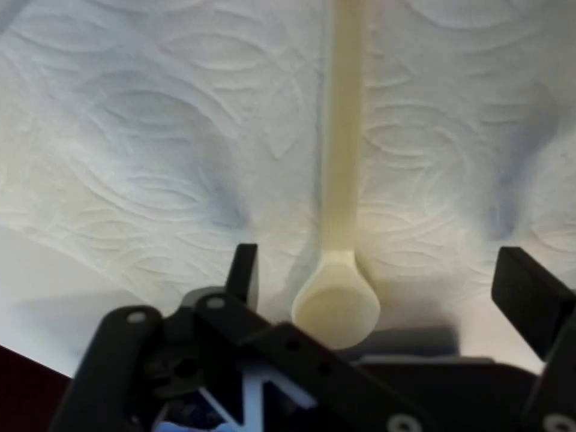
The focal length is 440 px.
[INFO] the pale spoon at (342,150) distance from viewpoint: 136 mm
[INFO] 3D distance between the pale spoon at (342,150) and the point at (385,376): 70 mm
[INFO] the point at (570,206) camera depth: 151 mm
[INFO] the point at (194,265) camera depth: 181 mm
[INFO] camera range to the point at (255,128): 133 mm
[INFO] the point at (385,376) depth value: 90 mm
